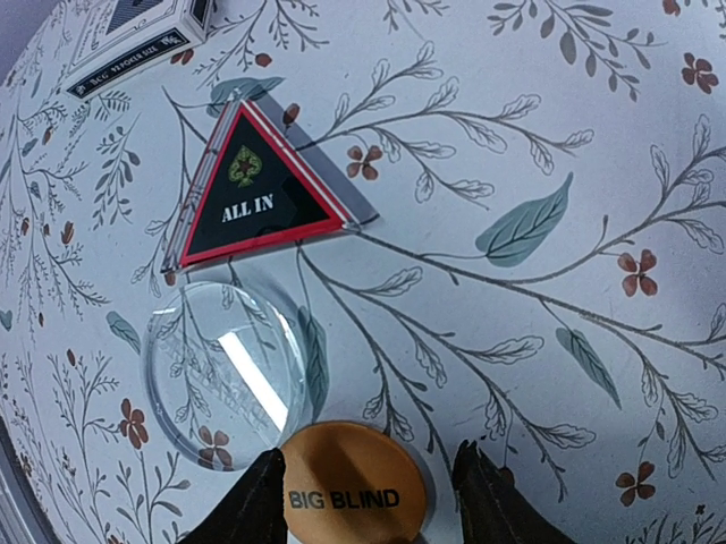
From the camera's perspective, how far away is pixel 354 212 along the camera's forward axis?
4.42 inches

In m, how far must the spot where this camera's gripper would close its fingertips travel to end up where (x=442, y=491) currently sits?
0.024

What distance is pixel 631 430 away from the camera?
0.085 metres

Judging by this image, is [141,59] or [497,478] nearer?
[497,478]

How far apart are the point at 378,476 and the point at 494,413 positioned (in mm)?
37

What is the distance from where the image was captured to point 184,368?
118 mm

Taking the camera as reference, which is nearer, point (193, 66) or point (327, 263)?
point (327, 263)

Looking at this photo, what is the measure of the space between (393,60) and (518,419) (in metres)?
0.116

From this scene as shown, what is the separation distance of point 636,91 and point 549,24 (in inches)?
1.45

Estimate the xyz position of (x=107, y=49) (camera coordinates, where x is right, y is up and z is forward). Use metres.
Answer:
(-0.121, 0.104, 0.133)

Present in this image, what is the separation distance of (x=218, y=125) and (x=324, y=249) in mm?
60

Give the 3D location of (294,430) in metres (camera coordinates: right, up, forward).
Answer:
(-0.021, -0.048, 0.108)

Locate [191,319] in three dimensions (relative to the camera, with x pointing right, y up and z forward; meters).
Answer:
(-0.057, -0.016, 0.119)

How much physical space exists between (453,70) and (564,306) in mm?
79

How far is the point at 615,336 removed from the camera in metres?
0.089

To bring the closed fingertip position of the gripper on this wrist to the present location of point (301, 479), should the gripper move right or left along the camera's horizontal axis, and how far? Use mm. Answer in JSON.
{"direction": "left", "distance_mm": 21}

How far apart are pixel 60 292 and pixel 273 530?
0.152 meters

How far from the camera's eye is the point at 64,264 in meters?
0.149

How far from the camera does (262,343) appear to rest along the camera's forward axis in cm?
11.2

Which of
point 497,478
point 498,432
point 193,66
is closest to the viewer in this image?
point 497,478

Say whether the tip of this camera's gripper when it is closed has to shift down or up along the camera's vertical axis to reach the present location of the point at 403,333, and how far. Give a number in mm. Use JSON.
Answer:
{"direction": "up", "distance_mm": 35}

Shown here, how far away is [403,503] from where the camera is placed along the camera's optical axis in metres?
0.096

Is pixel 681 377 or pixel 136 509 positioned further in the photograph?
pixel 136 509

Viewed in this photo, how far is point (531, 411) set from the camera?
9.3 centimetres

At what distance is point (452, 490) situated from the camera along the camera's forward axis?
0.096m

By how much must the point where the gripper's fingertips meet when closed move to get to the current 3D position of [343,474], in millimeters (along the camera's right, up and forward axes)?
(-8, -7, 8)

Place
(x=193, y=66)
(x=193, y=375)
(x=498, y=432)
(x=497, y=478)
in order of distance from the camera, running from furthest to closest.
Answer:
(x=193, y=66), (x=193, y=375), (x=498, y=432), (x=497, y=478)
